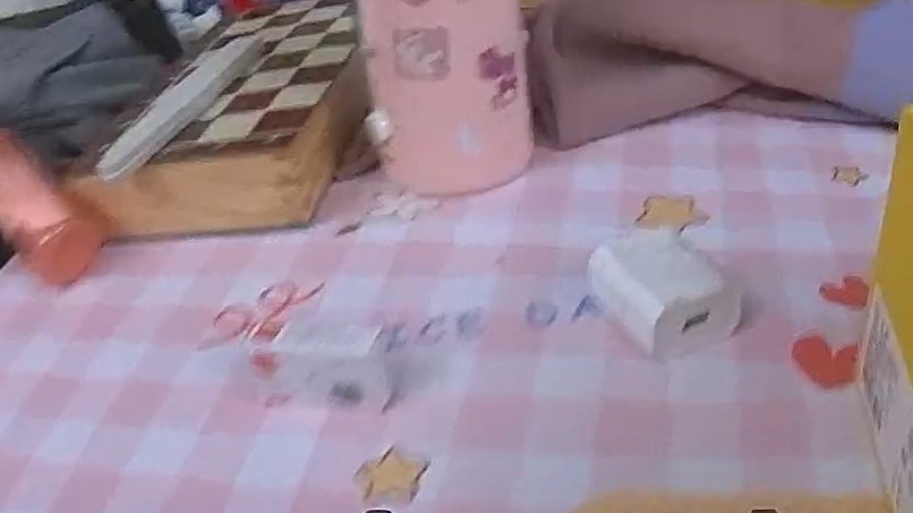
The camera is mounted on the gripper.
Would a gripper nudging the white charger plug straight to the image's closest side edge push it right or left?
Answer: right
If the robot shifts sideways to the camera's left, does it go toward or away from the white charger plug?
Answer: away from
